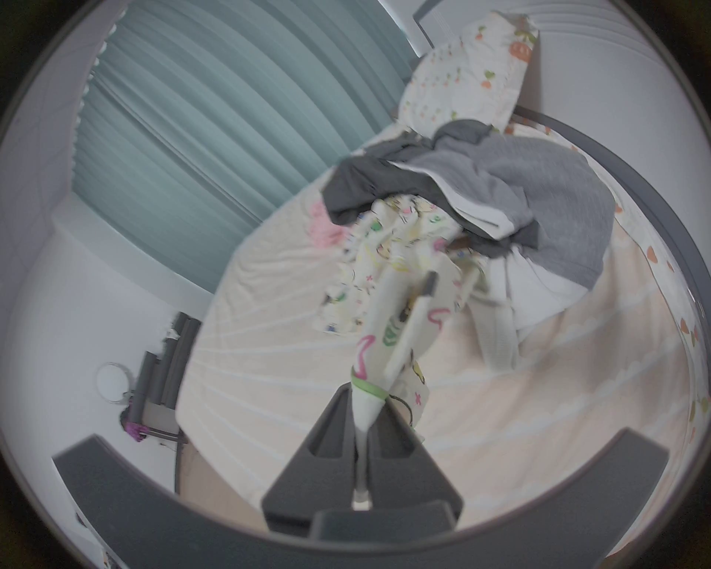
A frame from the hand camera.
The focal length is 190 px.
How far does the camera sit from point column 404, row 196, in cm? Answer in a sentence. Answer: Point column 404, row 196 appears at a camera distance of 31.5 centimeters.
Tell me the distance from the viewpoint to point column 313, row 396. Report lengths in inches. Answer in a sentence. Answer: The estimated depth of point column 313, row 396 from the camera is 12.3 inches.
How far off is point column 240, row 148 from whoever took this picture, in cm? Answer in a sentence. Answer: The z-distance from the camera to point column 240, row 148 is 106.9 centimeters.
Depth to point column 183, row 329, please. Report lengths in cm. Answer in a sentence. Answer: Looking through the camera, point column 183, row 329 is about 192.9 centimeters away.
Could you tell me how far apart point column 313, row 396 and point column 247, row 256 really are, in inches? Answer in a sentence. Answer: The Euclidean distance from point column 313, row 396 to point column 247, row 256 measures 42.8 inches.
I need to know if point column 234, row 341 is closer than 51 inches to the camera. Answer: yep
